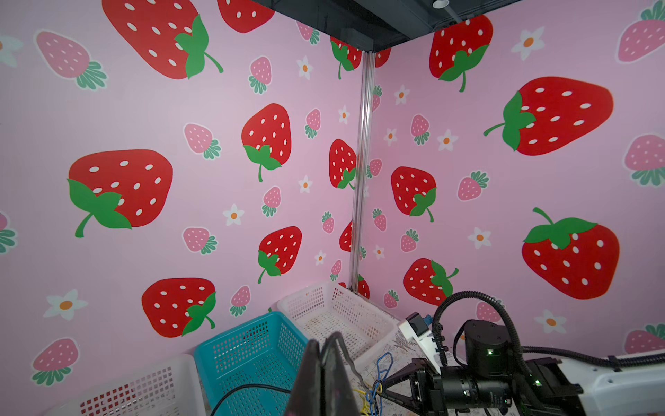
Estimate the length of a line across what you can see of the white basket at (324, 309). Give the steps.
True size: about 35.9 cm
Edge pixels: (294, 293), (383, 346)
Size in pixels = sqrt((383 - 294)^2 + (346 - 293)^2) = 104 px
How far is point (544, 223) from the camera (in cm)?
59.6
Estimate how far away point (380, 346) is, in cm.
64.8
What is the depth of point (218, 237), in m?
0.682
